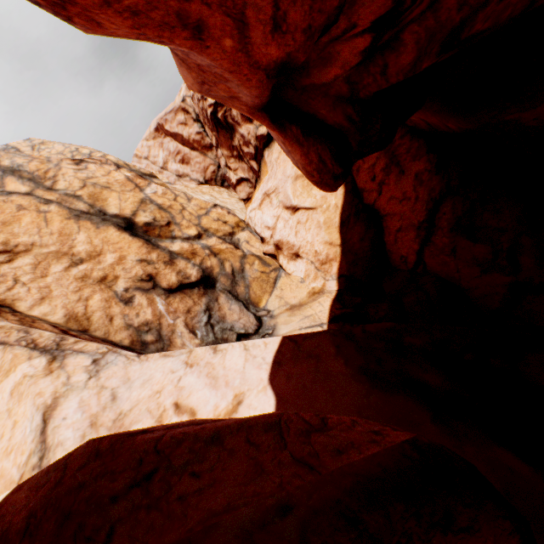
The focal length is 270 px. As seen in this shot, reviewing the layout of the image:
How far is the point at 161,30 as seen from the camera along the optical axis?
247 centimetres

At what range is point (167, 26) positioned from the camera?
2445 mm

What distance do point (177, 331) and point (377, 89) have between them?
12.3 metres

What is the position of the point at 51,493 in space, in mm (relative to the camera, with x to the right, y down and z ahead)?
(-1062, 1066, 1310)

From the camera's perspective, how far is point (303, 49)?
10.9 feet

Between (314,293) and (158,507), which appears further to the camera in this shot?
(314,293)

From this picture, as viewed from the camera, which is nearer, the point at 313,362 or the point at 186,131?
the point at 313,362

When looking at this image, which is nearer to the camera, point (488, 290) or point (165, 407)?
point (165, 407)

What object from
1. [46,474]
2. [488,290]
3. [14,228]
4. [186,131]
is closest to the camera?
[46,474]

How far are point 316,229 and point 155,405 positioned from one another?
477 inches

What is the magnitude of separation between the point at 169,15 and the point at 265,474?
346 centimetres

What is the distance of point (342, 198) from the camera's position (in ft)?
51.5

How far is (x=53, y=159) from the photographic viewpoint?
51.4 feet

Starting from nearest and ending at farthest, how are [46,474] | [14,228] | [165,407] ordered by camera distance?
[46,474], [165,407], [14,228]

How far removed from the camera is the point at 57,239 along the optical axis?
13.0 metres

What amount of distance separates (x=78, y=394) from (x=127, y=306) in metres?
6.23

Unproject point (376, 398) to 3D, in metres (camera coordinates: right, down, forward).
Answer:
(1.62, 1.96, 4.23)

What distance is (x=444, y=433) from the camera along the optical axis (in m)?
3.56

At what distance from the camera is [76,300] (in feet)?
38.6

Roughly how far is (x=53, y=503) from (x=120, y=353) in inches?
333

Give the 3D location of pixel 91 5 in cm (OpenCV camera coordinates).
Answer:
(-135, -199, 203)

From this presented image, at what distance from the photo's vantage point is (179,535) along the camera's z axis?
109cm

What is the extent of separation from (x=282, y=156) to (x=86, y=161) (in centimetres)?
1234
